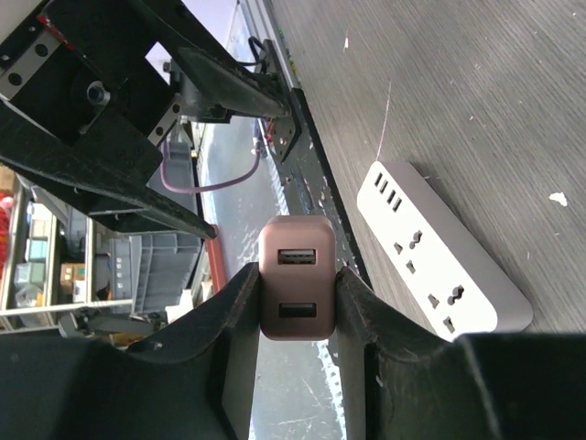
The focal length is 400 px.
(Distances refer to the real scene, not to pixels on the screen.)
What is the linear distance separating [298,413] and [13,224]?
4.07m

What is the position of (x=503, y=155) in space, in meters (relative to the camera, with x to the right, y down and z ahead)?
(0.132, -0.040, 0.243)

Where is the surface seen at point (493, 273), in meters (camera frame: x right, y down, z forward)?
(0.124, 0.033, 0.239)

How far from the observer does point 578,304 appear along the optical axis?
202 mm

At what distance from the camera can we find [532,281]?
226 mm

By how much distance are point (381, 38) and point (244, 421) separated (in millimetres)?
347

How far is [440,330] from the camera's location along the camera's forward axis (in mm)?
253

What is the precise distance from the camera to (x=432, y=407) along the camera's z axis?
4.2cm

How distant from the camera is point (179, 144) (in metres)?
1.34

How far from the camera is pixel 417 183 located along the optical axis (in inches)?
11.82

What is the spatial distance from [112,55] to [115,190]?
0.08 m

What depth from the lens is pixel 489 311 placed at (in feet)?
0.72

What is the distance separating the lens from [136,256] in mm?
1210

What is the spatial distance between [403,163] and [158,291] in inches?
45.32

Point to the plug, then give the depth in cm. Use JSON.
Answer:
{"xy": [295, 240], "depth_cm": 12.8}

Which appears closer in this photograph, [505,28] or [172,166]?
[505,28]

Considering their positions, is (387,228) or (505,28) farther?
(387,228)

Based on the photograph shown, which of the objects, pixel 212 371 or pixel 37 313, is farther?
pixel 37 313
